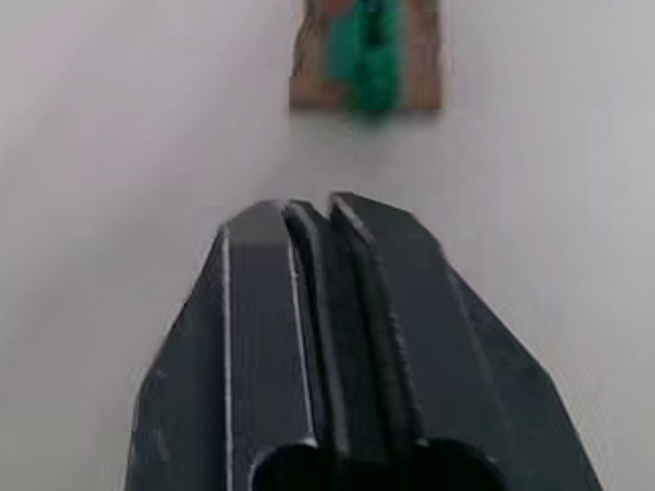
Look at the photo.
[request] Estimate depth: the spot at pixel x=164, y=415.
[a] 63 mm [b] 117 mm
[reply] a
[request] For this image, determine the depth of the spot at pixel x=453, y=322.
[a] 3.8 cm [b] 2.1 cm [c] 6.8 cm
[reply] c
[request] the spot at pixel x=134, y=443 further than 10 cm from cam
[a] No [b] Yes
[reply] a
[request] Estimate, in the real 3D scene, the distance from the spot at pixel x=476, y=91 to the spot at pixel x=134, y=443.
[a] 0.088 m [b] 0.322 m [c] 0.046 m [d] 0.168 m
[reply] a
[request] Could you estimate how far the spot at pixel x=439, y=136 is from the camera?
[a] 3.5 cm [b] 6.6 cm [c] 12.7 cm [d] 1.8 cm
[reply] c
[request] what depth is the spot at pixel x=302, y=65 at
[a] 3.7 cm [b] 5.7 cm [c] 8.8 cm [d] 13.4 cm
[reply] d
